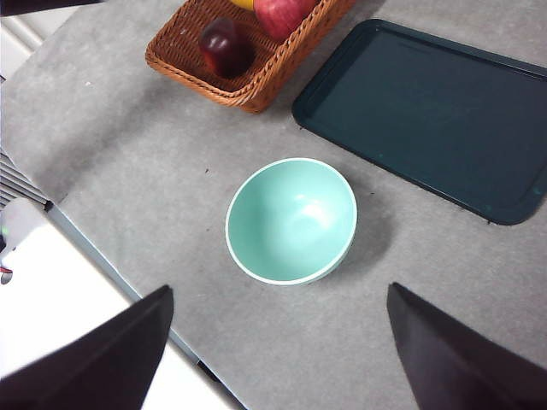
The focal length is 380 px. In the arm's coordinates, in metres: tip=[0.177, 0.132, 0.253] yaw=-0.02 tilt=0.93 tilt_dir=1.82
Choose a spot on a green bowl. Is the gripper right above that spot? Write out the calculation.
Green bowl: pixel (291, 218)
Spot straight below the gripper: (376, 374)
Gap right in the image ≈ -0.067 m
Gap up in the image ≈ 0.146 m
Image right, in the arm's axes = (cos(yaw), sin(yaw)) = (cos(-0.02), sin(-0.02)) = (1.000, -0.020)
Image up, in the arm's axes = (-sin(yaw), cos(yaw)) = (0.020, 1.000)
Move = gap right × image right + gap up × image up = -0.067 × (1.000, -0.020) + 0.146 × (0.020, 1.000) = (-0.064, 0.147) m
Goal = tip + move = (0.177, 0.132) + (-0.064, 0.147) = (0.113, 0.279) m
Length of the move = √((-0.064)² + 0.147²) = 0.160 m
Lined up (within 0.02 m)? 0.160 ≥ 0.02, so no
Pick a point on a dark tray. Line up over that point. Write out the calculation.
Dark tray: pixel (449, 114)
Spot straight below the gripper: (376, 374)
Gap right in the image ≈ 0.099 m
Gap up in the image ≈ 0.235 m
Image right, in the arm's axes = (cos(yaw), sin(yaw)) = (cos(-0.02), sin(-0.02)) = (1.000, -0.020)
Image up, in the arm's axes = (-sin(yaw), cos(yaw)) = (0.020, 1.000)
Move = gap right × image right + gap up × image up = 0.099 × (1.000, -0.020) + 0.235 × (0.020, 1.000) = (0.104, 0.233) m
Goal = tip + move = (0.177, 0.132) + (0.104, 0.233) = (0.281, 0.365) m
Length of the move = √(0.104² + 0.233²) = 0.255 m
Already lined up (within 0.02 m)? 0.255 ≥ 0.02, so no
